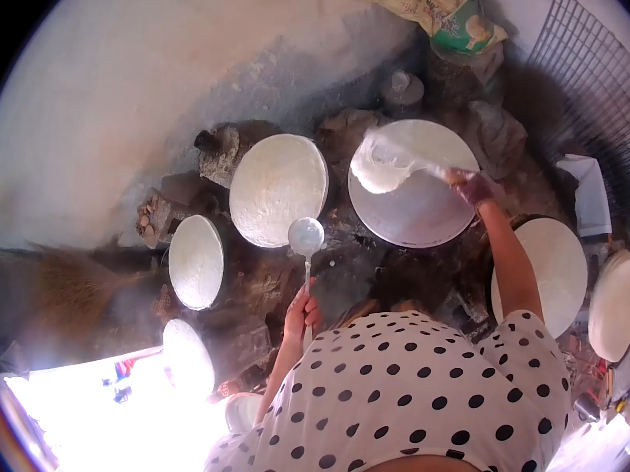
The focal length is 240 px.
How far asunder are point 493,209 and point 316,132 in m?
1.27

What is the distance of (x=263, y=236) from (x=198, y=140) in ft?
1.90

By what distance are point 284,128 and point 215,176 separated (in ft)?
1.66

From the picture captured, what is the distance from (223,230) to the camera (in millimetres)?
890

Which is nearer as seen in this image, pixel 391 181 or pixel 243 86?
pixel 391 181

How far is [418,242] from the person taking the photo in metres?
0.59

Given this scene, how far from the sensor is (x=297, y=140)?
73.9cm

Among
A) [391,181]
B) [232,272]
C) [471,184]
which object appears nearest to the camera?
[471,184]

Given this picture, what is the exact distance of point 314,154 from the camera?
27.80 inches

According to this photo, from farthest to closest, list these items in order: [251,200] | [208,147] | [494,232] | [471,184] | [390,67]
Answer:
[390,67], [208,147], [251,200], [471,184], [494,232]

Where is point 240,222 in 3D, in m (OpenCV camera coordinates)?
(-0.257, -0.048, 0.798)

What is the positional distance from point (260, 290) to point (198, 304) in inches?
13.63

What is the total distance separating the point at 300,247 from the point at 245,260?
42.6 centimetres

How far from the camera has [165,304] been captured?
53.92 inches

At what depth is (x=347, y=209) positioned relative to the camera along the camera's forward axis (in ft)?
3.05

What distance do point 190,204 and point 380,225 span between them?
3.952ft

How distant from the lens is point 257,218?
76.9 centimetres

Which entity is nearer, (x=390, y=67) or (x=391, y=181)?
(x=391, y=181)

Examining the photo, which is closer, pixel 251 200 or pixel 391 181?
pixel 391 181

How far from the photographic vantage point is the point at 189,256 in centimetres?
88.6

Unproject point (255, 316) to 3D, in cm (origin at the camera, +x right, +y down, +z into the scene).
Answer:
(-33.3, 43.8, 123.8)

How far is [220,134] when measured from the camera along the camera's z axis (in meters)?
1.02

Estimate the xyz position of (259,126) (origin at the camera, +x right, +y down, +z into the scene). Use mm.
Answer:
(-310, -589, 1186)
